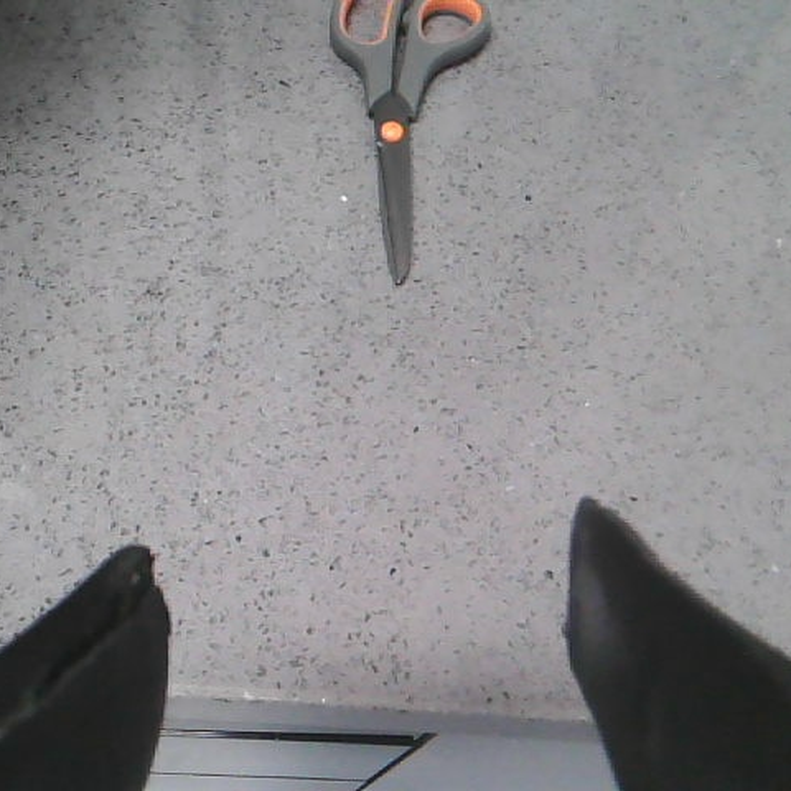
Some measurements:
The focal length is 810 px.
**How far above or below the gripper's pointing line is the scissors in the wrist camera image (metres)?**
Target offset 0.074 m up.

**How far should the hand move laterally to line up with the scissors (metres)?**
About 0.014 m to the right, I think.

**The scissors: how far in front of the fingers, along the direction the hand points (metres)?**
Approximately 0.323 m.

